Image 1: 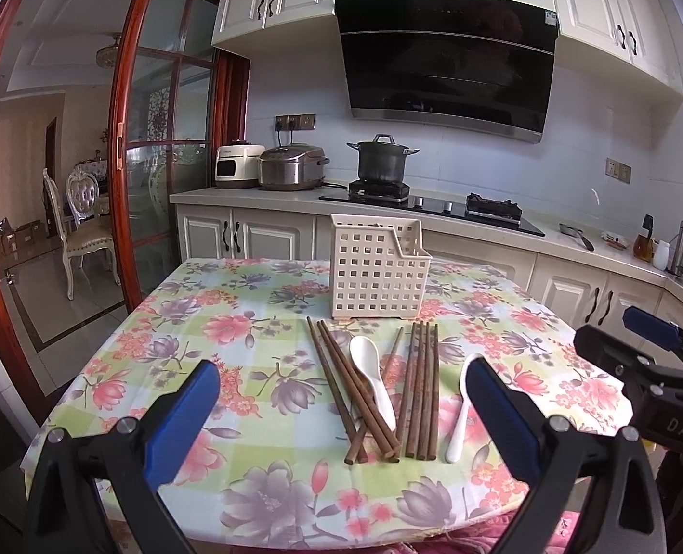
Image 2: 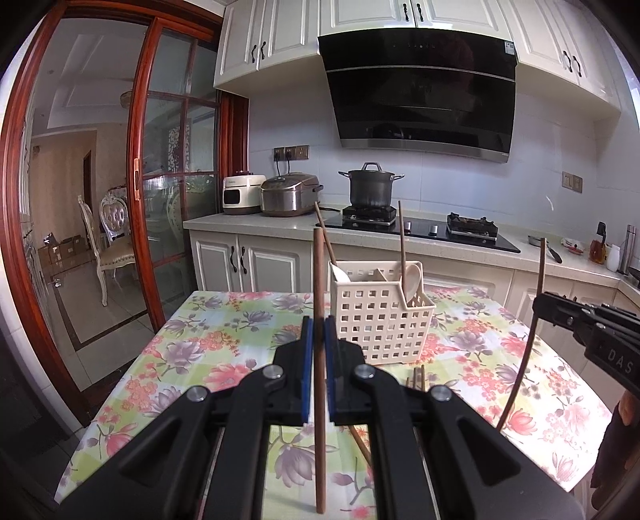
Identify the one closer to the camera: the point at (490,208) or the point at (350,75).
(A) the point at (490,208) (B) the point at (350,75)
(B) the point at (350,75)
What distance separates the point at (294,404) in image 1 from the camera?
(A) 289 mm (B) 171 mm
(A) 289 mm
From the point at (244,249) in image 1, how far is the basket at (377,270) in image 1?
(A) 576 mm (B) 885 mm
(B) 885 mm
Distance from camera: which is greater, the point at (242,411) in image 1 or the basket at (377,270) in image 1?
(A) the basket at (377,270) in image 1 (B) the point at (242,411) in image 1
(A) the basket at (377,270) in image 1
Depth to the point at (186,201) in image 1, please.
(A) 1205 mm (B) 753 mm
(A) 1205 mm
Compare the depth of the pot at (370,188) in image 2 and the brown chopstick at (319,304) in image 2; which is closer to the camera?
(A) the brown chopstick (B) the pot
(A) the brown chopstick
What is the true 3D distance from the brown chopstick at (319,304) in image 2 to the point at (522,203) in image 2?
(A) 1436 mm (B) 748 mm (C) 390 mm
(A) 1436 mm
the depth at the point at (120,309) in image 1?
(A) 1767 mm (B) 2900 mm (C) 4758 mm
(A) 1767 mm
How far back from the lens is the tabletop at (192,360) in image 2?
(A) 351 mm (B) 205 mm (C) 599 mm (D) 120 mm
(A) 351 mm
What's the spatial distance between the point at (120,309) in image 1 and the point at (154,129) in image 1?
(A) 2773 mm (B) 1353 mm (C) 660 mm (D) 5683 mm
(B) 1353 mm
